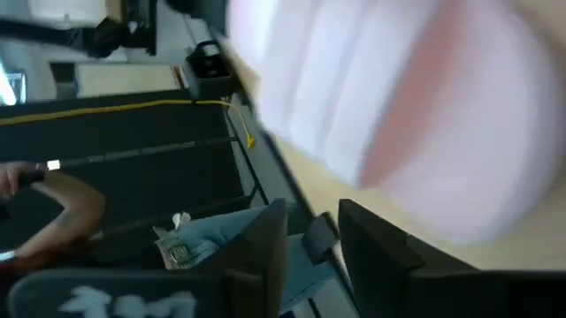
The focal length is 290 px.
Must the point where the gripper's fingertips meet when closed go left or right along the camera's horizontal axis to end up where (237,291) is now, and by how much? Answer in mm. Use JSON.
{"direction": "left", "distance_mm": 17}

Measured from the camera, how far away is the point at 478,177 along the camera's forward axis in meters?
0.104

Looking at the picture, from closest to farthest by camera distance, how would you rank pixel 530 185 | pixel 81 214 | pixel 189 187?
pixel 530 185 → pixel 81 214 → pixel 189 187

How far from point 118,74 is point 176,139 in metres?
1.073

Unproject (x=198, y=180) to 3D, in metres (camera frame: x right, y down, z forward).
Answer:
(-0.652, 0.150, 2.168)

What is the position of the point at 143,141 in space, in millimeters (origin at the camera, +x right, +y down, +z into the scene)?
(-1059, -144, 2141)

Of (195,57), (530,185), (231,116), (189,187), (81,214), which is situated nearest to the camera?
(530,185)

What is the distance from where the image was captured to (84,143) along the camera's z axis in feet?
6.410

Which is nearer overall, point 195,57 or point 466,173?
point 466,173

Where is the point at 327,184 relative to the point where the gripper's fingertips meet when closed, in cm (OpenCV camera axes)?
(2.5, 0.0, 12.3)

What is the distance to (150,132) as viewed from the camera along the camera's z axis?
2.213 metres

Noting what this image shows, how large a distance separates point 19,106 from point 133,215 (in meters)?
1.081

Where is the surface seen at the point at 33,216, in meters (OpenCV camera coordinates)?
(-1.310, 0.292, 1.473)

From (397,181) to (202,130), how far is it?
2.425 meters

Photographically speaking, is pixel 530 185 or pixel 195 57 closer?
pixel 530 185

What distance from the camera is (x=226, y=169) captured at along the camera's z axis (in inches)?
91.44

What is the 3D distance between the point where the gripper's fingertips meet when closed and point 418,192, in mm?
49

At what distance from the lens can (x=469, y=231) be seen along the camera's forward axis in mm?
117

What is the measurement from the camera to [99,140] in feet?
6.591

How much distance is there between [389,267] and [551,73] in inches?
3.73

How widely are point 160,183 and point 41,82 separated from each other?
338.1cm

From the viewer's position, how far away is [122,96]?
7.415 ft

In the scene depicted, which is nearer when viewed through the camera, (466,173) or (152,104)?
(466,173)

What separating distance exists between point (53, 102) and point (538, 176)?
2.617 metres

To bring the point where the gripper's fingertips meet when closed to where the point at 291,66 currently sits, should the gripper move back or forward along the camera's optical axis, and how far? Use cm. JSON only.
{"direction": "forward", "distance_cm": 3.1}

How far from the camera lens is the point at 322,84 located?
133 mm

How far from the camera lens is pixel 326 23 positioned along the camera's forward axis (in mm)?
123
